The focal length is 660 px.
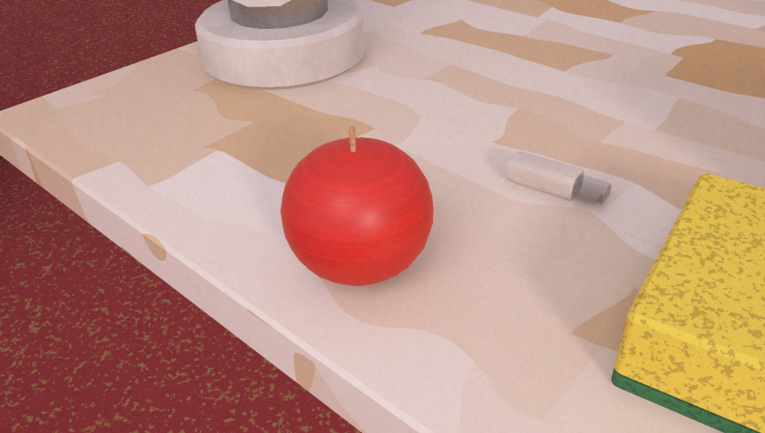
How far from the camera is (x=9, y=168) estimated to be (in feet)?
6.255

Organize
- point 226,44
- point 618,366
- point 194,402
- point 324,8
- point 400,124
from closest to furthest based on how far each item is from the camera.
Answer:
point 618,366 < point 400,124 < point 226,44 < point 324,8 < point 194,402

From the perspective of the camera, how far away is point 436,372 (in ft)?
0.806

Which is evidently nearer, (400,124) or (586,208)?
(586,208)

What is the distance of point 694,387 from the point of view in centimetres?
21.7

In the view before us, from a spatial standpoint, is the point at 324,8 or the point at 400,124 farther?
the point at 324,8

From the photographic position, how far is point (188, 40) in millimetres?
2696

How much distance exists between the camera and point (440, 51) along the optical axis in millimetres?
497

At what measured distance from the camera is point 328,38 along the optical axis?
1.447 feet

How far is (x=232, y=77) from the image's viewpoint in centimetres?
45.0

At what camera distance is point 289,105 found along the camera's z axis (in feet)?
1.413

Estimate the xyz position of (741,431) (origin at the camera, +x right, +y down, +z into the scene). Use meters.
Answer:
(0.117, 0.070, 0.215)

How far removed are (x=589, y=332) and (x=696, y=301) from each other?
48 mm

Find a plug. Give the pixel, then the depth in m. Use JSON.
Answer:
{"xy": [556, 179], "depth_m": 0.328}

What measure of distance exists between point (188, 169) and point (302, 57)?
118 millimetres

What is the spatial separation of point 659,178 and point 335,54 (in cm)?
22.5

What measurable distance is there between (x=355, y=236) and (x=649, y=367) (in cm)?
11.3

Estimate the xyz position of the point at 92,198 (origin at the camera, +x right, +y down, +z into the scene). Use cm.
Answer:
(-15.6, -0.9, 35.4)
